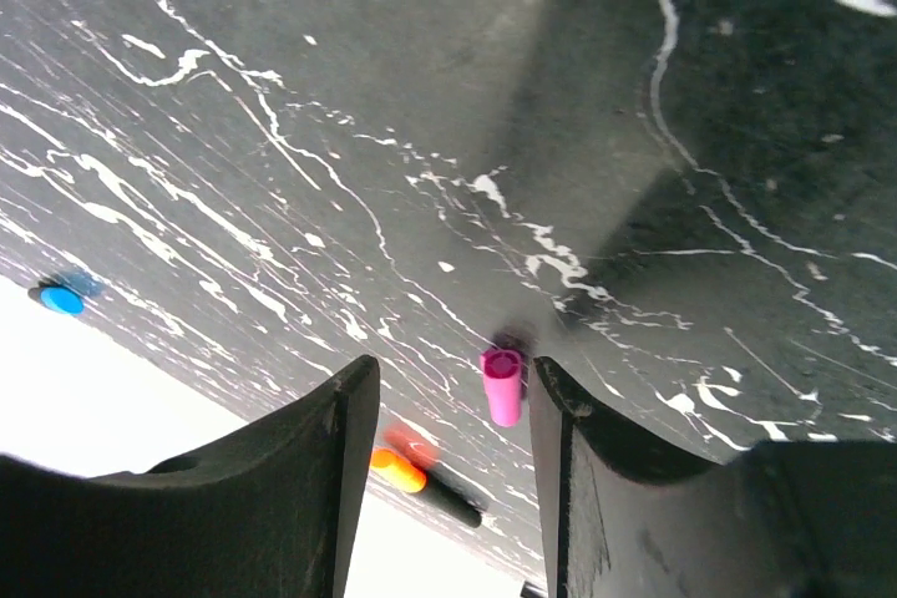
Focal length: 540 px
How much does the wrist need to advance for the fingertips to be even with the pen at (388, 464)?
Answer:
Approximately 6.5 cm.
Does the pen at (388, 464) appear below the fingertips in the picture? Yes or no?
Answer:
Yes.
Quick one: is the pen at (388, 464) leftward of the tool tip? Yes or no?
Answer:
Yes.
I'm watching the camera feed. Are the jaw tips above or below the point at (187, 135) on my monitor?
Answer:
Below.
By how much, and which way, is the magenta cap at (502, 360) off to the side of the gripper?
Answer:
Right: 1.5 cm.
